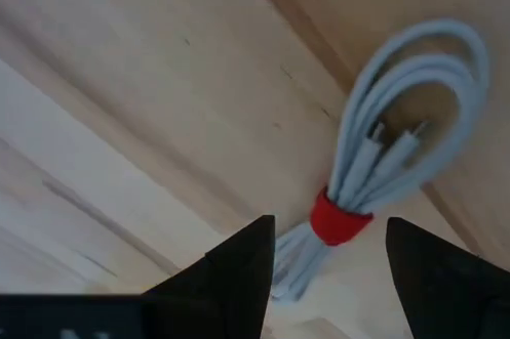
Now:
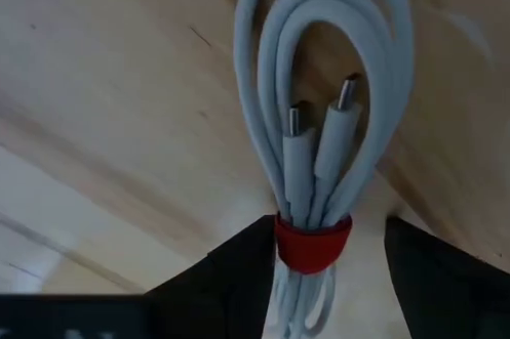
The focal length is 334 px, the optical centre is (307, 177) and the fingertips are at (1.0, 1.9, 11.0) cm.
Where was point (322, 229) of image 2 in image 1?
[355, 213]
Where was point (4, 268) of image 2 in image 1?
[77, 259]
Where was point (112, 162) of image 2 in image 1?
[191, 161]
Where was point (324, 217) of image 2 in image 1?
[361, 205]
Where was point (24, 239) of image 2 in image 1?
[102, 229]
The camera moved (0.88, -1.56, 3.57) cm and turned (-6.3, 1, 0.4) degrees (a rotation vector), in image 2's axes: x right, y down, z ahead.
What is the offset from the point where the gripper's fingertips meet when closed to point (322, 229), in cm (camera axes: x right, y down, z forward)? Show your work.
Match in image 1: (355, 213)
Lens distortion: small
Without the rotation = (355, 213) rotated by (6.3, -1, -0.4) degrees = (349, 176)
Parallax in y = 176 - 229 = -53 px
Pixels from centre = 176 - 177 = -1 px
Depth = (focal length * move down - pixels from centre * move ahead) / parallax = (334 * (-1.56) - (-1) * 3.57) / (-53) = (-521.04 - (-3.57)) / (-53) = -517.47 / (-53) = 9.8 cm
Right of the camera = (x - centre x) * depth / focal length = (322 - 307) * 9.8 / 334 = 0.4 cm
Down from the camera = (y - centre y) * depth / focal length = (229 - 177) * 9.8 / 334 = 1.5 cm
From the fingertips = (right, down, depth) - fingertips = (0.4, 1.5, 9.8) - (1.0, 1.9, 11.0) = (-0.6, -0.4, -1.2) cm
Between the fingers? yes
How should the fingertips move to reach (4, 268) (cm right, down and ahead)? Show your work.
Match in image 1: (77, 259)
Lens distortion: small
Without the rotation = (77, 259) rotated by (6.3, -1, -0.4) degrees = (74, 223)
Parallax in x = 74 - 4 = 70 px
Pixels from centre = 74 - 307 = -233 px
Depth = (focal length * move right - pixels from centre * move ahead) / parallax = (334 * 0.88 - (-233) * 3.57) / 70 = (293.92 - (-831.81)) / 70 = 1125.73 / 70 = 16.1 cm
Right of the camera: about -14.8 cm
Down from the camera: about 4.5 cm
From the fingertips = (right, down, depth) - fingertips = (-14.8, 4.5, 16.1) - (1.0, 1.9, 11.0) = (-15.8, 2.6, 5.1) cm
Between the fingers? no
